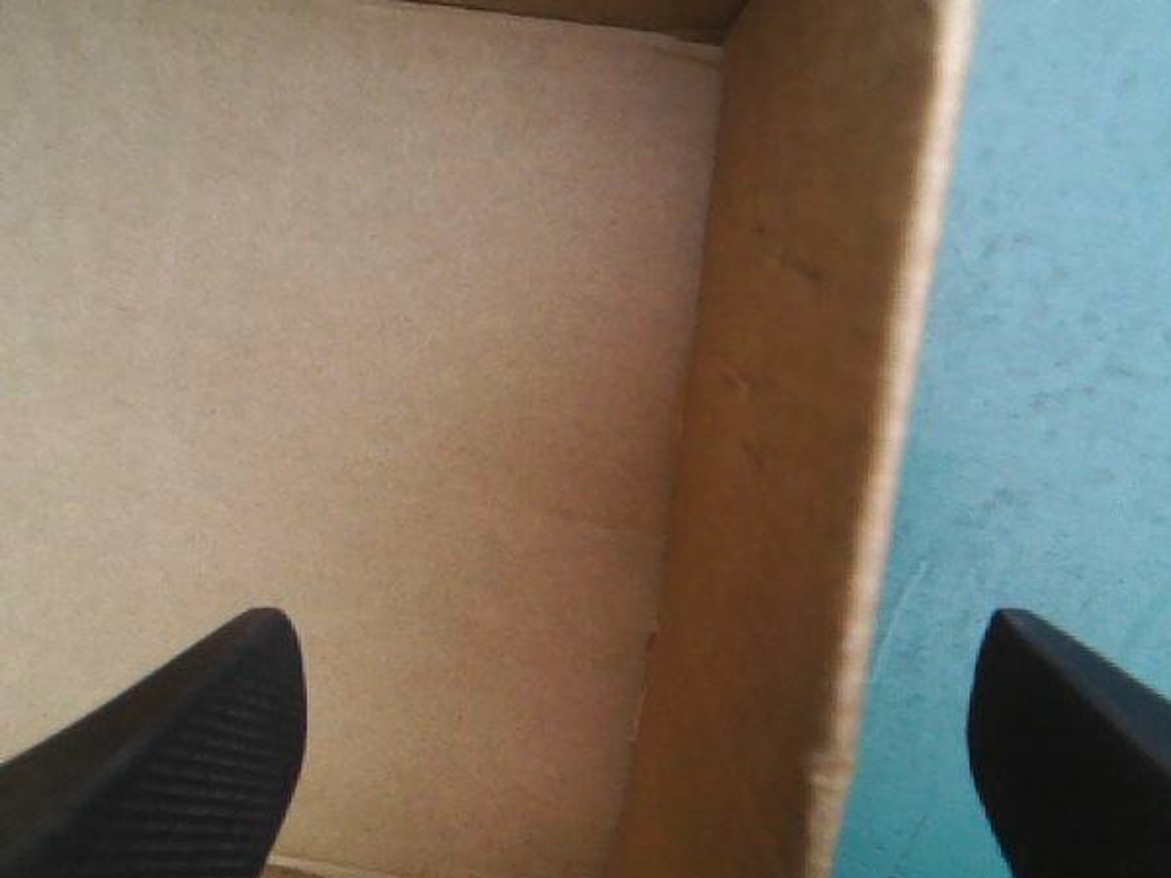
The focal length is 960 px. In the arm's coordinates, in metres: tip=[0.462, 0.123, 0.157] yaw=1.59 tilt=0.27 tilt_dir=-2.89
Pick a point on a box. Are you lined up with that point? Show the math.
Box: at (476, 341)
Spot straight below the gripper: (651, 553)
Gap right in the picture ~ -0.035 m
Gap up in the picture ~ 0.041 m
Picture right, in the arm's axes = (cos(yaw), sin(yaw)) = (cos(1.59), sin(1.59)) = (-0.019, 1.000)
Picture up, in the arm's axes = (-sin(yaw), cos(yaw)) = (-1.000, -0.019)
Move = gap right * picture right + gap up * picture up = -0.035 * (-0.019, 1.000) + 0.041 * (-1.000, -0.019) = (-0.040, -0.036) m
Goal = tip + move = (0.462, 0.123) + (-0.040, -0.036) = (0.422, 0.087) m
Length of the move = sqrt((-0.040)**2 + (-0.036)**2) = 0.054 m
Lined up (within 0.02 m)? 0.054 >= 0.02, so no
